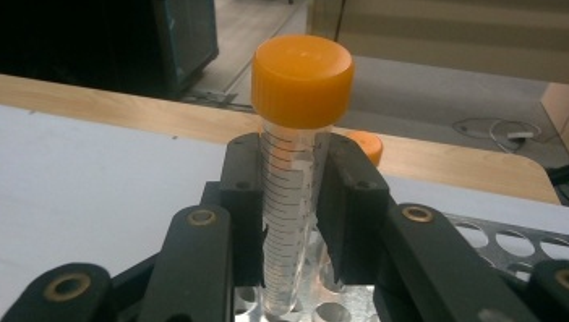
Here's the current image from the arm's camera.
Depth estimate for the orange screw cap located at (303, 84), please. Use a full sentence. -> Measured from the camera, the orange screw cap located at (303, 84) is 6 centimeters away.
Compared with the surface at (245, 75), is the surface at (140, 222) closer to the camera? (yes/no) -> yes
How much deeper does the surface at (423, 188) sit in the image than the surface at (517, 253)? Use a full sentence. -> The camera's distance to the surface at (423, 188) is greater than its distance to the surface at (517, 253) by 7 centimeters.
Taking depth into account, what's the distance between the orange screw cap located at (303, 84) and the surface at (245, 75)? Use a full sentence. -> The distance separating the orange screw cap located at (303, 84) and the surface at (245, 75) is roughly 206 centimeters.
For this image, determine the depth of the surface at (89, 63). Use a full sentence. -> In this image, the depth of the surface at (89, 63) is roughly 133 centimeters.
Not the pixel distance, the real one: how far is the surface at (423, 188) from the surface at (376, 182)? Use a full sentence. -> distance from the surface at (423, 188) to the surface at (376, 182) is roughly 29 centimeters
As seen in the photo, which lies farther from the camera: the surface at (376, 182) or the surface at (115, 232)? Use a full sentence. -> Between the surface at (376, 182) and the surface at (115, 232), the one lying at greater depth is the surface at (115, 232).
